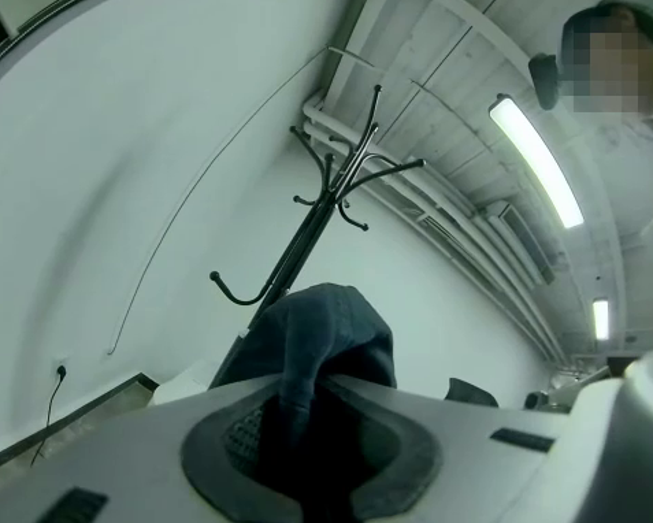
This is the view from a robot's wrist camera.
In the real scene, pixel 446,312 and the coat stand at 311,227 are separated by 2315 mm, point to point.
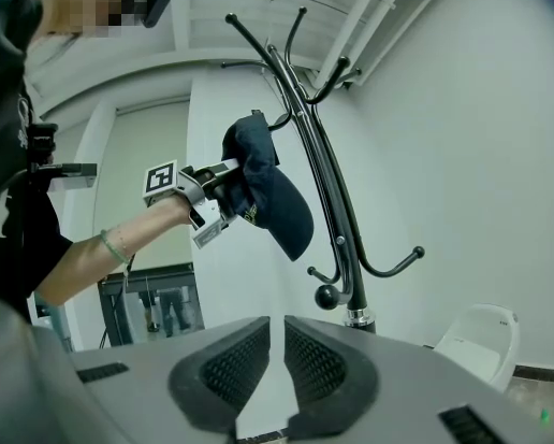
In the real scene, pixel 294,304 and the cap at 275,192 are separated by 694 mm, point to point.
